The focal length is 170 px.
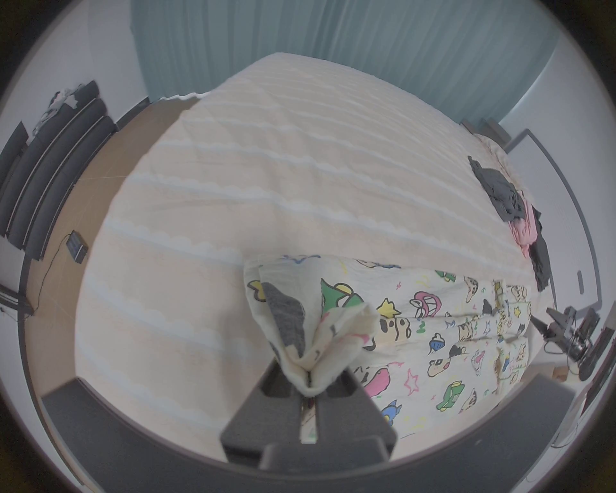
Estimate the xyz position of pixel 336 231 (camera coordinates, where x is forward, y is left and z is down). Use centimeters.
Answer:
(18.3, -3.3, -1.7)

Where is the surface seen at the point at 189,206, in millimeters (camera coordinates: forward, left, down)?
(161, 133, -45)

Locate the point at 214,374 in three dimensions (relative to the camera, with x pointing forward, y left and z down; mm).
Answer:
(109, 78, 109)

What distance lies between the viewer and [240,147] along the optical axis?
0.207m

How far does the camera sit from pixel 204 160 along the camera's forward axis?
18.9 centimetres

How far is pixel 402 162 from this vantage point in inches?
10.67

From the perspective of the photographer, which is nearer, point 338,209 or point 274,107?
point 338,209

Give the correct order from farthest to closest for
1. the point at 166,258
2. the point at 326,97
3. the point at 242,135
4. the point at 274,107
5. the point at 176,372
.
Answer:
the point at 326,97 → the point at 274,107 → the point at 242,135 → the point at 166,258 → the point at 176,372

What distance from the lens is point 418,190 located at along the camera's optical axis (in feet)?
0.815

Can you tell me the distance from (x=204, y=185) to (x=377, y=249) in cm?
22.0

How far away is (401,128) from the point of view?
0.346 meters

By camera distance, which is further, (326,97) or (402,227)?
(326,97)

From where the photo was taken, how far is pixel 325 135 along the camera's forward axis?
0.828 feet

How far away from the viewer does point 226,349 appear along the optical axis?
119 mm

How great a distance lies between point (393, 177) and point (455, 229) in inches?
5.87

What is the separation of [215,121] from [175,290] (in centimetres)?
28.1

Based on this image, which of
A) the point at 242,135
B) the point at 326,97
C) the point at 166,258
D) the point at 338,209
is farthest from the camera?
the point at 326,97

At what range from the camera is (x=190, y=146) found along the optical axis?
19.5cm

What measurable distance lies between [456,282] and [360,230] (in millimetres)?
151

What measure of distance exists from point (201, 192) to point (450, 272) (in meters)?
0.352

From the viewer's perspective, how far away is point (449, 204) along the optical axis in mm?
260

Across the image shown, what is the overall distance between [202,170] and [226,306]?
171 mm

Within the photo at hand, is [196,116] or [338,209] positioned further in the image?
[196,116]
